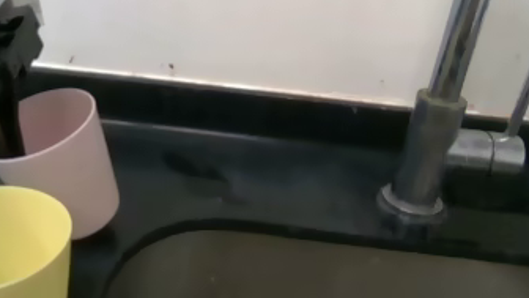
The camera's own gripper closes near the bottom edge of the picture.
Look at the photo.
- Which direction, left or right, aligns the end effector with the tap seen at (479, 149)?
A: left B: right
- B
- Which direction, left or right, aligns the end effector with the pink cup seen at (63, 169)?
A: right B: left
- B
- How far ahead of your fingertips is the pink cup seen at (63, 169), counting only the way the gripper faces?
A: 10 cm B: 3 cm C: 16 cm D: 6 cm
- C
- Depth of the tap seen at (479, 149) from the viewer?
A: 40 cm B: 23 cm
- A
